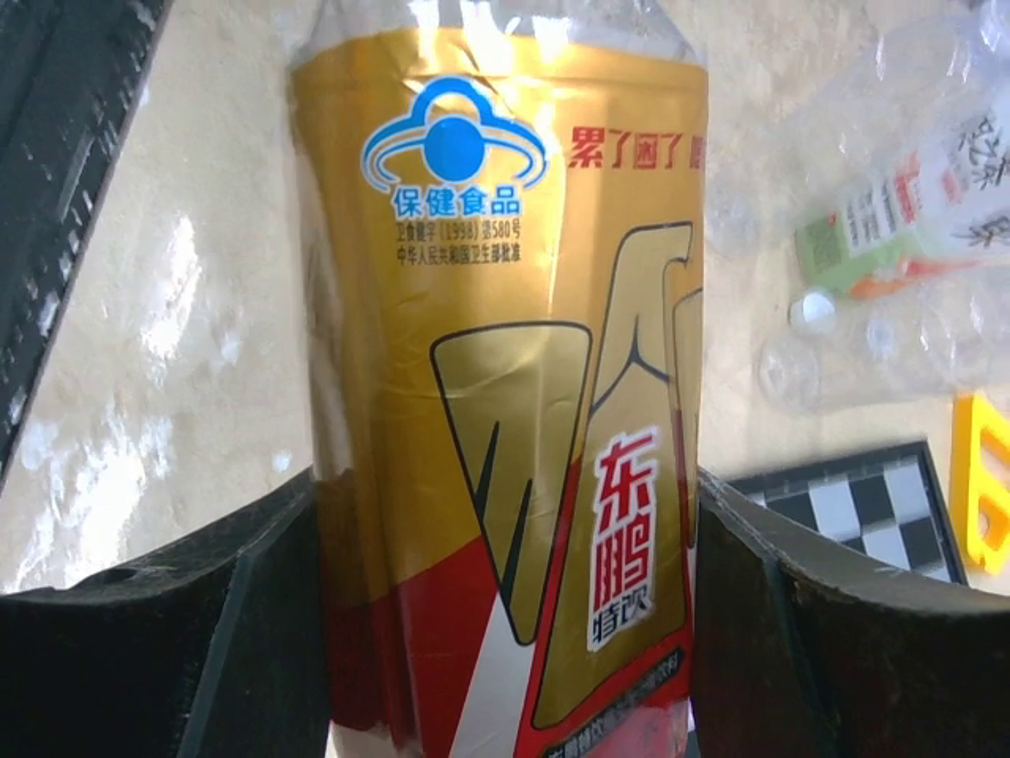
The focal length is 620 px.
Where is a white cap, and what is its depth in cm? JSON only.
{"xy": [811, 315], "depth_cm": 43.5}
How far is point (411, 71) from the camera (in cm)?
6.4
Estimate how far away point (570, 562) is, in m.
0.09
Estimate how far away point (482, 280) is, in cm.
7.1
